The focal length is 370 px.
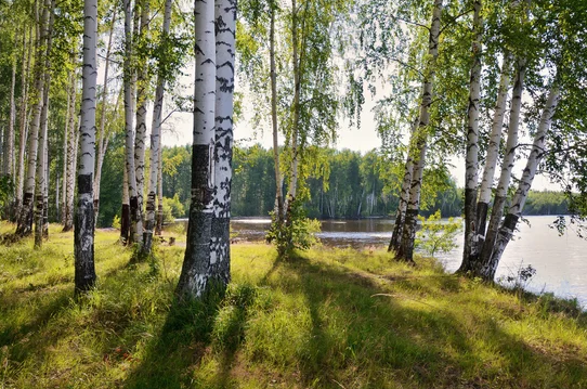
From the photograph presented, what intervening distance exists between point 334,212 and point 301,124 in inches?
2341

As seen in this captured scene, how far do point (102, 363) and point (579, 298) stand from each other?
12211mm

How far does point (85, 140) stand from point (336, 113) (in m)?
9.51

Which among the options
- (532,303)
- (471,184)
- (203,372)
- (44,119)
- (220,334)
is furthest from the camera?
(44,119)

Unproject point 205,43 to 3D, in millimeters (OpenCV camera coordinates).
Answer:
(-1190, -2038, 4970)

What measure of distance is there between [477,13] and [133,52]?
7.74 metres

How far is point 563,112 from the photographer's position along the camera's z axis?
7.88 m

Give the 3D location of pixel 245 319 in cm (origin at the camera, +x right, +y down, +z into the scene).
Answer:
(-57, 147, 440)

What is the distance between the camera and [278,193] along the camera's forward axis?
13.7m

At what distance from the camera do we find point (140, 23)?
11.1 meters

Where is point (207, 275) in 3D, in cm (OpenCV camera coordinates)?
(-115, 108, 498)

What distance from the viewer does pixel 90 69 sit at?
5.64 meters

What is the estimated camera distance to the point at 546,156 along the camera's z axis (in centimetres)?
848

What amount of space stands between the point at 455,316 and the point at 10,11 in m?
17.4

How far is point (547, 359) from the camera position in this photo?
13.6ft

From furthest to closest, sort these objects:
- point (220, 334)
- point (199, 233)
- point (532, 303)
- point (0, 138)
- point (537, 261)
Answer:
point (0, 138) > point (537, 261) > point (532, 303) > point (199, 233) > point (220, 334)

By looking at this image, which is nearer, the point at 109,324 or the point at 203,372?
the point at 203,372

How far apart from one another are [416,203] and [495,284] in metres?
2.77

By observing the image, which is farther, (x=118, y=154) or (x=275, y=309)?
(x=118, y=154)

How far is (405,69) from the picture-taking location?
38.4 ft

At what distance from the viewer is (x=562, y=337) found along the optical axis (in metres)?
4.86

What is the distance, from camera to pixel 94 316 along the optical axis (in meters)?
4.62

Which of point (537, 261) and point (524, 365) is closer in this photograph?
point (524, 365)
